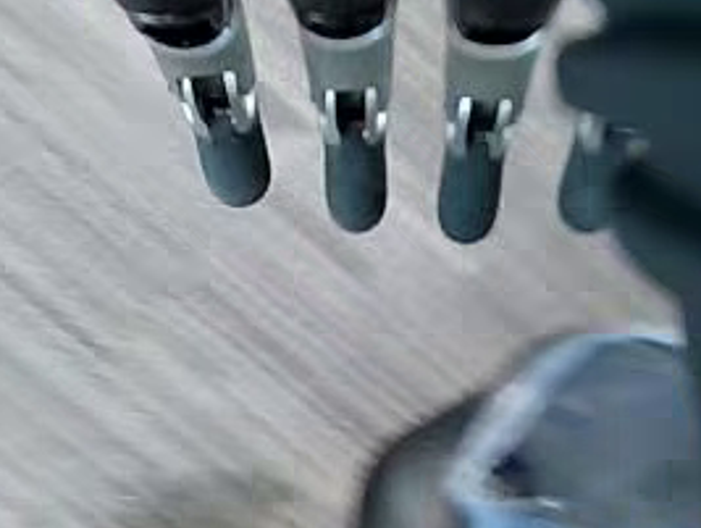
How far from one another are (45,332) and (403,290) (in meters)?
0.27

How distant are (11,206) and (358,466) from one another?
0.32 meters

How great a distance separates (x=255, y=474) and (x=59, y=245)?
220 millimetres

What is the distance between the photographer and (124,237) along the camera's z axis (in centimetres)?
65.5

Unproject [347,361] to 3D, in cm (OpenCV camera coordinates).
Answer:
(-0.2, 7.9, 66.6)

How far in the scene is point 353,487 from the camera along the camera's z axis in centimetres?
64.1

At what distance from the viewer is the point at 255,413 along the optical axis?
0.64 meters

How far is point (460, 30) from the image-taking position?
0.452ft

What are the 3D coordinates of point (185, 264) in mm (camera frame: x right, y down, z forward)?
(-124, 2, 660)

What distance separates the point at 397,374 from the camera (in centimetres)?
67.2

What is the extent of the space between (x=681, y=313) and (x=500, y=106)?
0.322 ft

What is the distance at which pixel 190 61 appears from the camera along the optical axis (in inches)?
6.05

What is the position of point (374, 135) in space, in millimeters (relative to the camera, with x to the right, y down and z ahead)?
(6, -29, 190)

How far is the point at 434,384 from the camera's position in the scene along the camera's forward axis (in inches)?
26.66

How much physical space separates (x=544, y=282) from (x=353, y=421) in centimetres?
21.8

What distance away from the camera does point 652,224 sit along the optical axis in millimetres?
62

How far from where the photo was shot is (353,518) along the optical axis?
63.4cm
